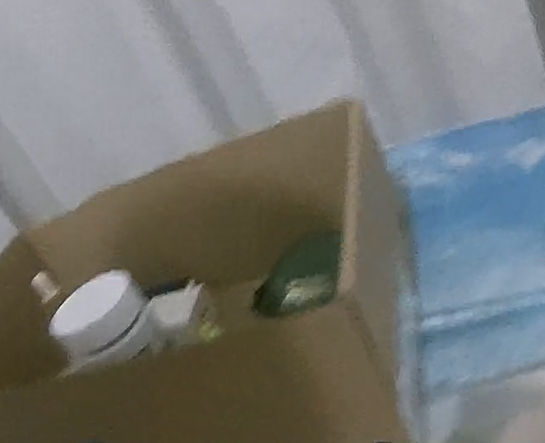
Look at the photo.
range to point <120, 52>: 120.5 cm
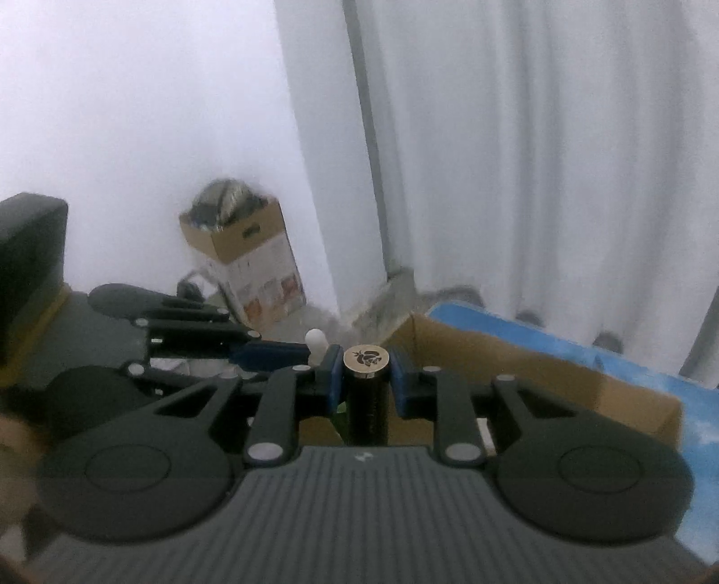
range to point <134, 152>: 111.6 cm
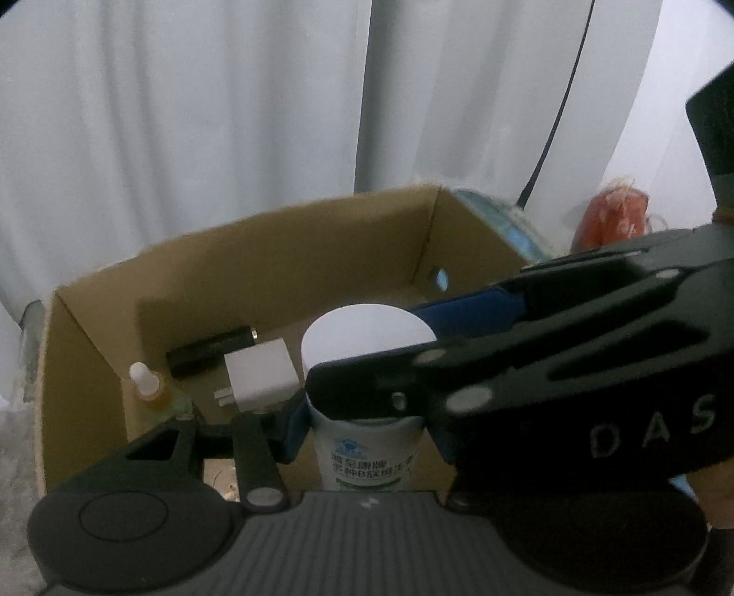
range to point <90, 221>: 77.7 cm
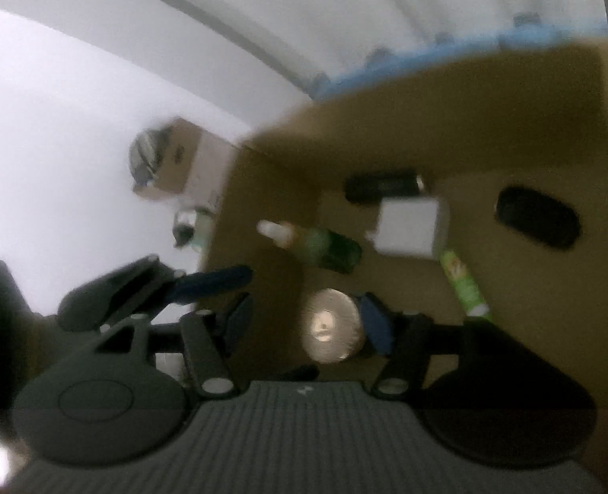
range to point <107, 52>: 64.0 cm
